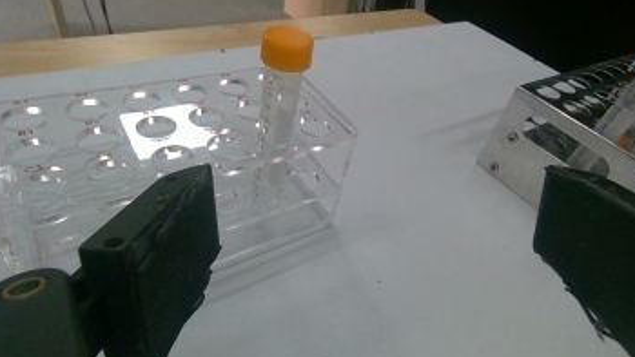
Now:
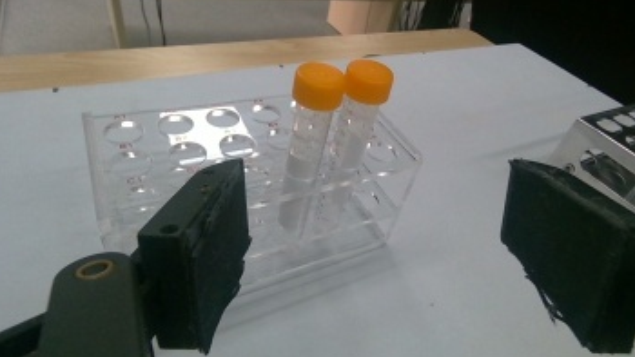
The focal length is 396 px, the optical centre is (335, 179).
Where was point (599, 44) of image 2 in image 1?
[547, 22]
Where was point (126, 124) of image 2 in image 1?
[32, 110]
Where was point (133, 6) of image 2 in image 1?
[74, 1]
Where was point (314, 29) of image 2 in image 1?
[267, 17]
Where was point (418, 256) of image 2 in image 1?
[366, 234]
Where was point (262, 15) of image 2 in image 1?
[215, 7]
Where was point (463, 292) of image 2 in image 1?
[412, 267]
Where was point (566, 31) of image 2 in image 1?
[516, 11]
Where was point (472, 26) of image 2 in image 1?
[426, 9]
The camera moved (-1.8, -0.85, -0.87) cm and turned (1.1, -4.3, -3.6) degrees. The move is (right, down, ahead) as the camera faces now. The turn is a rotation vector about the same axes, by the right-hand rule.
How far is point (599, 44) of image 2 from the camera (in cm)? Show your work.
Same point in image 1: (547, 22)
Lens distortion: small
Corrected for the turn = (547, 22) rotated by (-1.1, 4.3, 3.6) degrees = (595, 39)
Parallax in y = 39 - 44 = -5 px, too small to triangulate
Estimated depth ≈ 102.9 cm
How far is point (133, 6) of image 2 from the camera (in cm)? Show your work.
Same point in image 1: (74, 1)
Lens distortion: small
Corrected for the turn = (74, 1) rotated by (-1.1, 4.3, 3.6) degrees = (127, 3)
Parallax in x = 127 - 133 = -6 px, too small to triangulate
Estimated depth ≈ 138.9 cm
